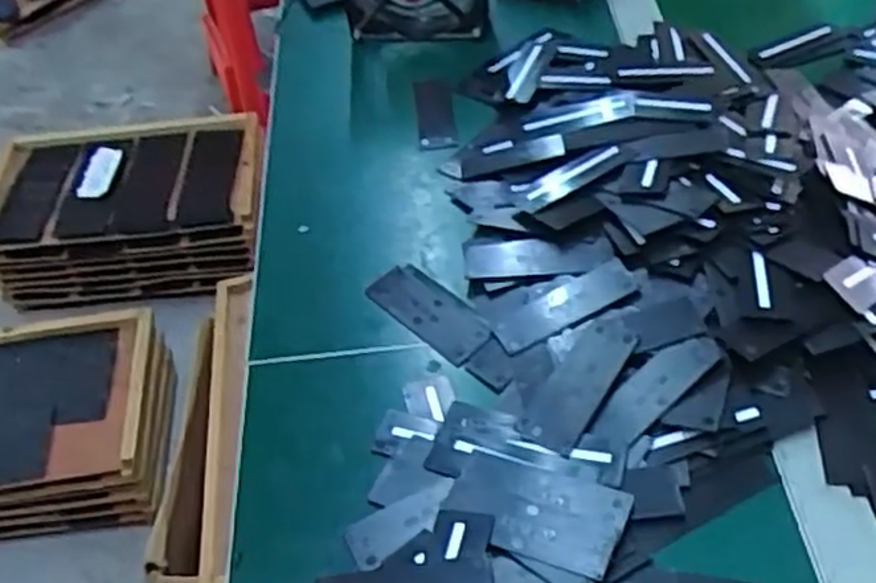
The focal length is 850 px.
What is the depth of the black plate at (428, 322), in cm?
55.7
